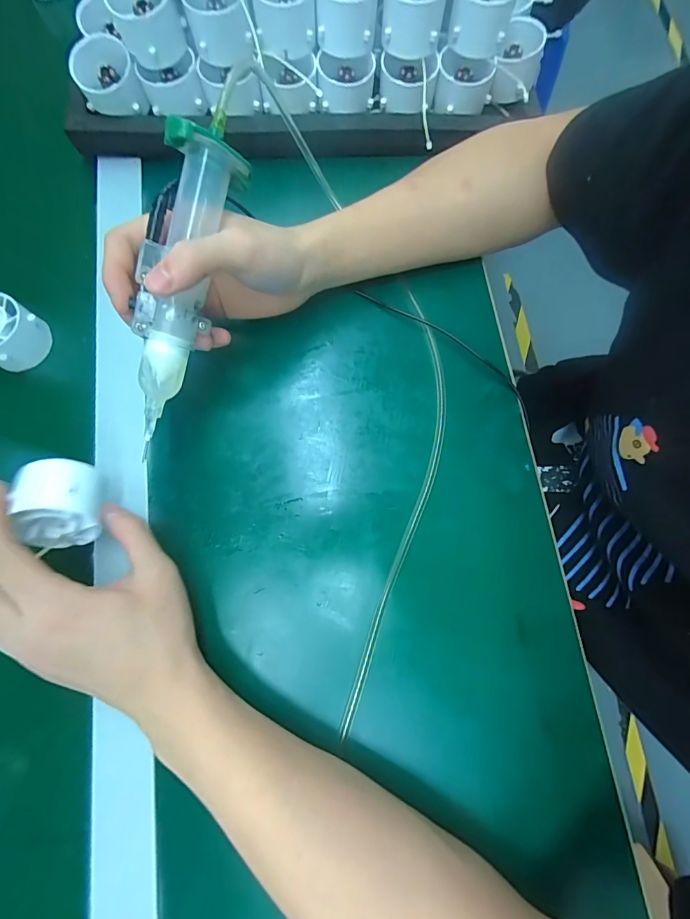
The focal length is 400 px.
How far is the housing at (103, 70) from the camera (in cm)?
34.7
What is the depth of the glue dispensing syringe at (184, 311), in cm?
24.1
